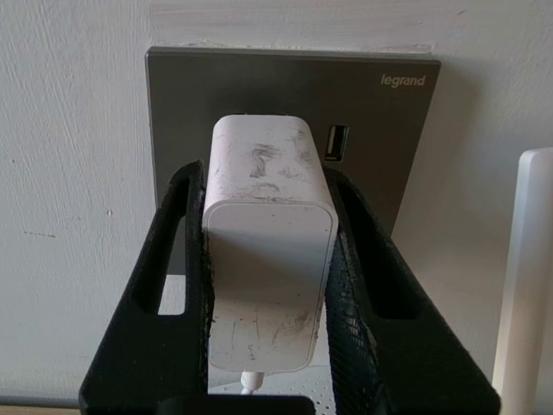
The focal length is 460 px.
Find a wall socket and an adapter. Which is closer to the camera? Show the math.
Wall socket: pixel (375, 122), depth ≈ 14.6 cm
Adapter: pixel (268, 234), depth ≈ 10.1 cm
Depths: 10.1 < 14.6
Closer: adapter
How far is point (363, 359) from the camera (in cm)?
7.7
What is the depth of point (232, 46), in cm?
14.3
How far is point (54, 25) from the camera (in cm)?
14.3
